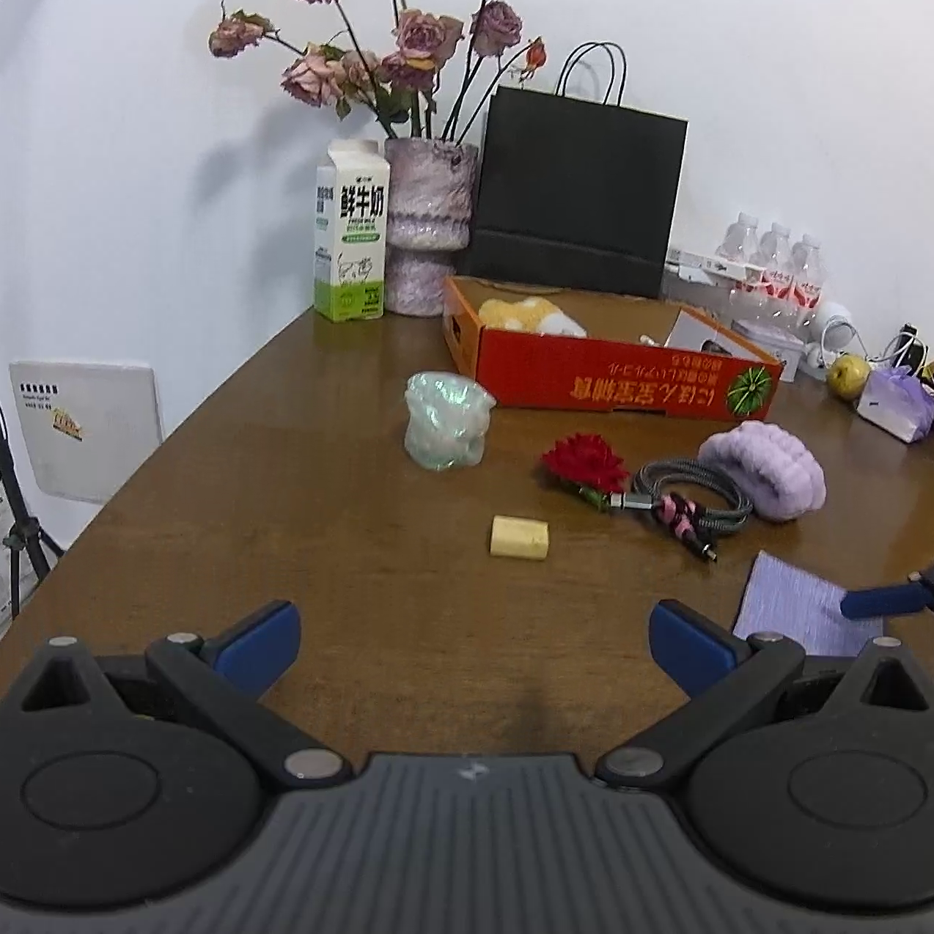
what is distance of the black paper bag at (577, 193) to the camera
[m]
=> about 0.622 metres
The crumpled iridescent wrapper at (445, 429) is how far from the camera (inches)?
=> about 13.8 inches
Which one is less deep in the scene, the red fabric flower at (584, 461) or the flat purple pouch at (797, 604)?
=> the flat purple pouch
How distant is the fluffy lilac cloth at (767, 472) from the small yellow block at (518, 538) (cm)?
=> about 18.7 centimetres
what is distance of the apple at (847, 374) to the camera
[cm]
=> about 65.0 centimetres
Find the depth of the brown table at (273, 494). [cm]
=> about 32.3 centimetres
